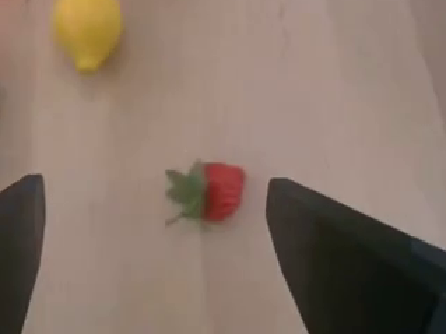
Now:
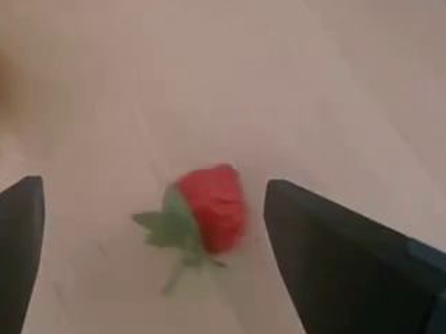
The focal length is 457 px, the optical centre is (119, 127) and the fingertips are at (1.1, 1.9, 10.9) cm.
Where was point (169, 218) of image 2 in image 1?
[189, 183]
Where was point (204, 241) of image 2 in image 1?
[205, 209]
